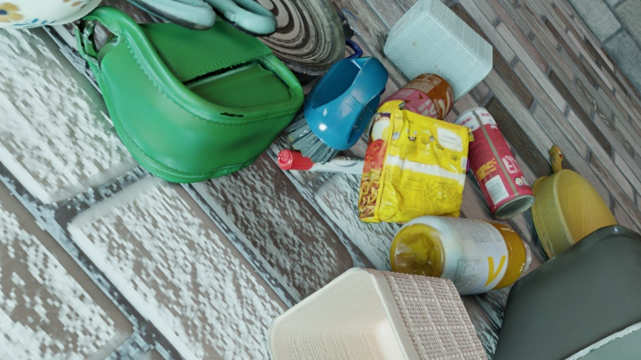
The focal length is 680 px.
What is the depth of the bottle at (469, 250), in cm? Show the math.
Opposite edges: (390, 248), (531, 262)
Physical span parallel to the image plane ≈ 12.8 cm
Apparent span = √((531 - 390)² + (262 - 248)²) = 142 px
Distance = focal length × physical span / apparent span = 680 × 12.8 / 142 = 61.3 cm
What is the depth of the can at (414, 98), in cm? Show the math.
Opposite edges: (385, 99), (447, 114)
Physical span parallel to the image plane ≈ 6.8 cm
Apparent span = √((447 - 385)² + (114 - 99)²) = 64 px
Distance = focal length × physical span / apparent span = 680 × 6.8 / 64 = 72.2 cm
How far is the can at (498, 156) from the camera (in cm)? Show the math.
Opposite edges: (465, 110), (517, 214)
Physical span parallel to the image plane ≈ 14.0 cm
Apparent span = √((517 - 465)² + (214 - 110)²) = 116 px
Distance = focal length × physical span / apparent span = 680 × 14.0 / 116 = 82.1 cm
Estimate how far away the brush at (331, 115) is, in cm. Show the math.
Opposite edges: (376, 58), (311, 160)
Physical span parallel to the image plane ≈ 10.2 cm
Apparent span = √((376 - 311)² + (160 - 58)²) = 121 px
Distance = focal length × physical span / apparent span = 680 × 10.2 / 121 = 57.3 cm
